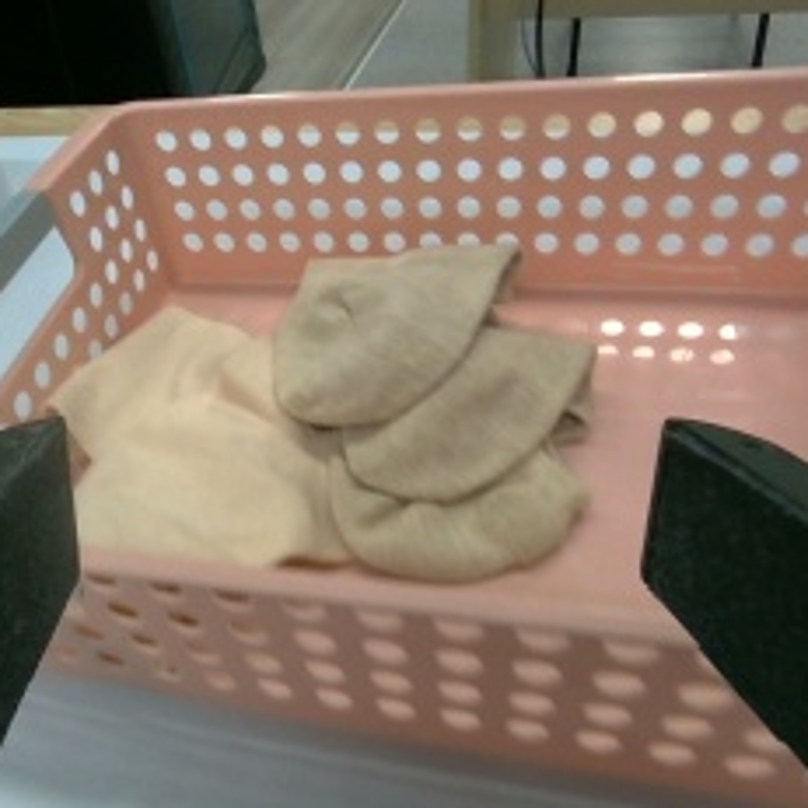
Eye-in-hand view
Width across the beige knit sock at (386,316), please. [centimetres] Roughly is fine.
About 7 cm.

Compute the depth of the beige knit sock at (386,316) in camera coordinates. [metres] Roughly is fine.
About 0.24 m.

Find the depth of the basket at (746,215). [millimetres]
Close to 269 mm.

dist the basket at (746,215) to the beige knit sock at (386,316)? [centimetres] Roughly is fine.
Best guess: 14 cm.

